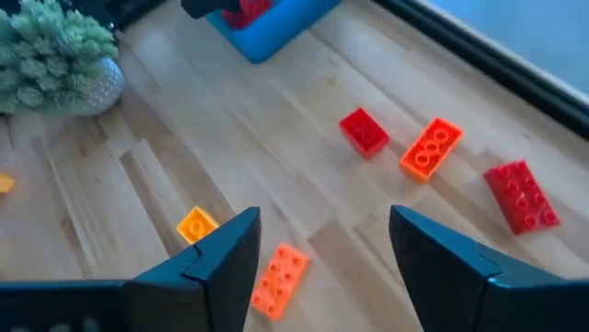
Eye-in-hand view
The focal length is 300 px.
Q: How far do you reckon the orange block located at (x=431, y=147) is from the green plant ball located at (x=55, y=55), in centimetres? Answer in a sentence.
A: From the orange block located at (x=431, y=147) to the green plant ball it is 42.4 cm.
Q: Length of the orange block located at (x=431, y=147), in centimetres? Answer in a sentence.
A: Based on the photo, the length of the orange block located at (x=431, y=147) is estimated at 6.8 cm.
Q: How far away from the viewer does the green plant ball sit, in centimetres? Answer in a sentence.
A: Measured from the camera, the green plant ball is 33.5 cm away.
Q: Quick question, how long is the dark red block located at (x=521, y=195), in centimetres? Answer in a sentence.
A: Measured along its longest side, the dark red block located at (x=521, y=195) is about 6.3 cm.
